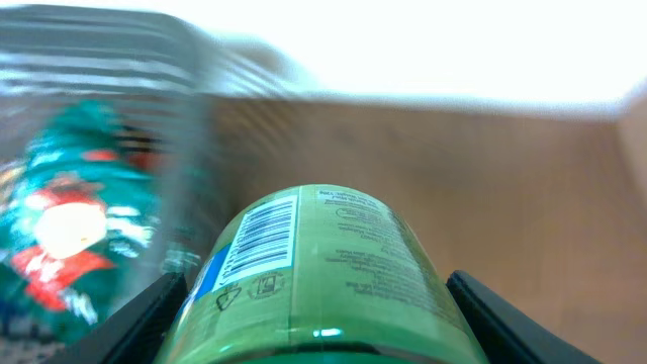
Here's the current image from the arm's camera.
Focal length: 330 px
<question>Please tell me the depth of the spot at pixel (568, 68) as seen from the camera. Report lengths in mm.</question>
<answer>509 mm.</answer>
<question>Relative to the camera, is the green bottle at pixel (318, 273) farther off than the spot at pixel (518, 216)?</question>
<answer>No.</answer>
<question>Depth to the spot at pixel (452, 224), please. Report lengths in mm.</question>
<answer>469 mm.</answer>
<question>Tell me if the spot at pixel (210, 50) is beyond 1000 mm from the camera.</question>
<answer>No.</answer>
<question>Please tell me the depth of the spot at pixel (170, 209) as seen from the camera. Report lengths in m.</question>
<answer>0.291 m.</answer>
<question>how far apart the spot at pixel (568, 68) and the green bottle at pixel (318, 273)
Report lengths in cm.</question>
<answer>62.1 cm.</answer>
